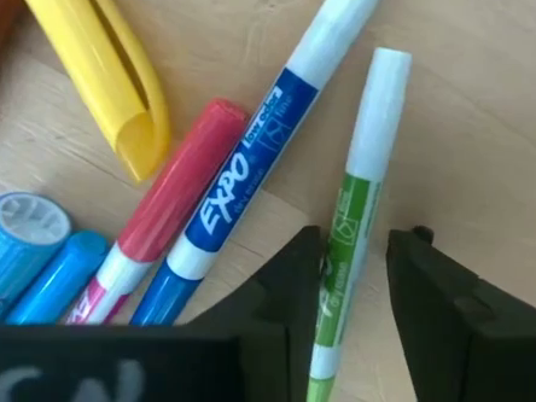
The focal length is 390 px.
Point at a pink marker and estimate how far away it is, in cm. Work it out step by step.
Position in the image: (161, 215)
Edge pixels: (139, 206), (179, 232)
Size in the image = √((179 − 139)² + (232 − 206)²) = 48 px
Physical size ≈ 1.2 cm
Depth = focal length × physical size / size in the image = 390 × 1.2 / 48 = 9.8 cm
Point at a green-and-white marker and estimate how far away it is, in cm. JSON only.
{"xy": [378, 111], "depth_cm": 9.5}
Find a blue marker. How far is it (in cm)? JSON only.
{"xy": [349, 5], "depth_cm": 8.7}
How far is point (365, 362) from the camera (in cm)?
12.6
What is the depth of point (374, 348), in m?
0.124
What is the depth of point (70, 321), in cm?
11.2
